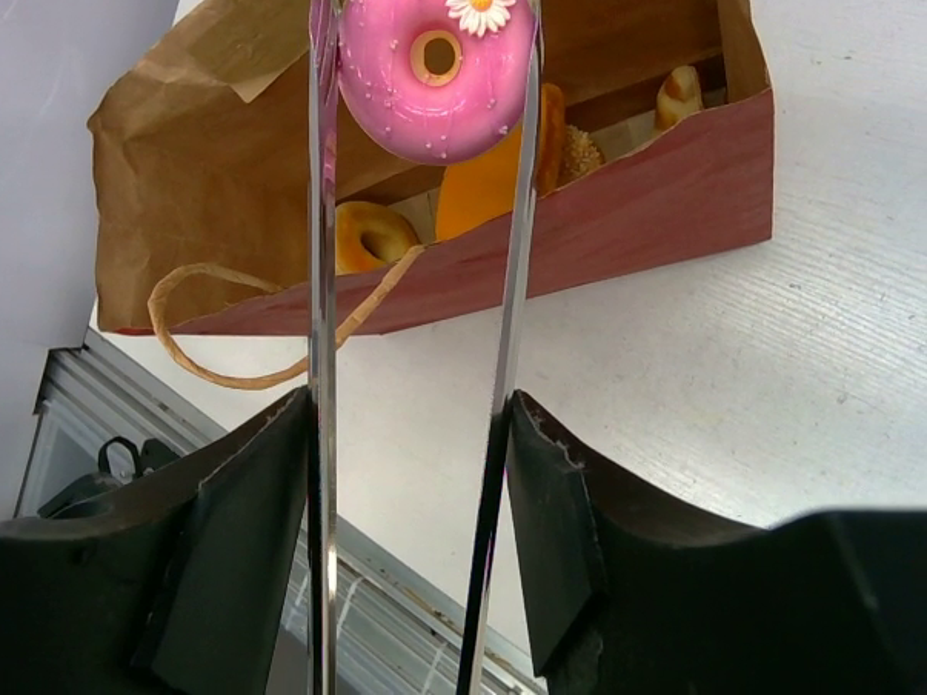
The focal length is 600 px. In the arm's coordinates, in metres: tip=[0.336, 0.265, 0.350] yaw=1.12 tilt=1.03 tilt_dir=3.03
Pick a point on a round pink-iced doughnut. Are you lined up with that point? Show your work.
Round pink-iced doughnut: pixel (426, 117)
Going straight down, the gripper lands at: (646, 379)
Gap right in the picture ≈ 0.006 m (measured parallel to the ground, though from here the point appears left of the landing spot)
Gap up in the picture ≈ 0.071 m
Picture right, in the arm's axes = (cos(yaw), sin(yaw)) = (cos(1.12), sin(1.12)) = (0.436, 0.900)
Picture up, in the arm's axes = (-sin(yaw), cos(yaw)) = (-0.900, 0.436)
Move = gap right × picture right + gap up × picture up = 0.006 × (0.436, 0.900) + 0.071 × (-0.900, 0.436) = (-0.061, 0.036) m
Goal = tip + move = (0.336, 0.265) + (-0.061, 0.036) = (0.275, 0.301) m
Length of the move = √((-0.061)² + 0.036²) = 0.071 m
Lined up (within 0.02 m)? 0.071 ≥ 0.02, so no
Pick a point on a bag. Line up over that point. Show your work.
Bag: pixel (200, 149)
Going straight down, the gripper lands at: (646, 379)
Gap right in the picture ≈ -0.216 m
Gap up in the picture ≈ 0.137 m
Picture right, in the arm's axes = (cos(yaw), sin(yaw)) = (cos(1.12), sin(1.12)) = (0.436, 0.900)
Picture up, in the arm's axes = (-sin(yaw), cos(yaw)) = (-0.900, 0.436)
Move = gap right × picture right + gap up × picture up = -0.216 × (0.436, 0.900) + 0.137 × (-0.900, 0.436) = (-0.217, -0.135) m
Goal = tip + move = (0.336, 0.265) + (-0.217, -0.135) = (0.119, 0.130) m
Length of the move = √((-0.217)² + (-0.135)²) = 0.256 m
Lined up before moving (within 0.02 m)? 0.256 ≥ 0.02, so no
